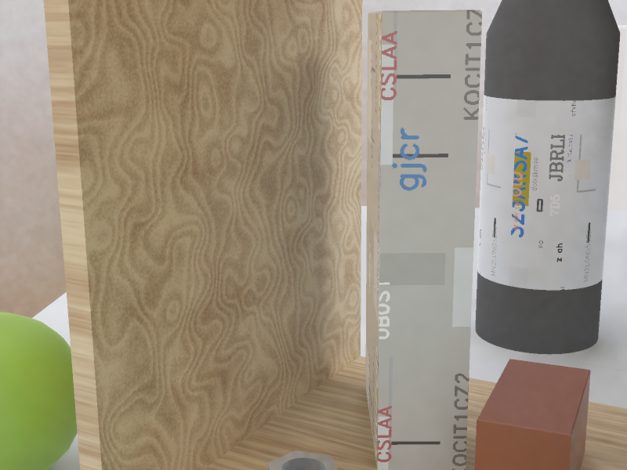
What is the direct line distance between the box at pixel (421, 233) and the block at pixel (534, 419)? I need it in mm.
Approx. 80mm.

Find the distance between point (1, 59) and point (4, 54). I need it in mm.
Approx. 17mm.

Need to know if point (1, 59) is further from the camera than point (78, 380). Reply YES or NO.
YES.

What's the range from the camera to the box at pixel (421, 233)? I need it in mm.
Approx. 338mm.

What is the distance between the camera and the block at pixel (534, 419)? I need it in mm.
Approx. 325mm.

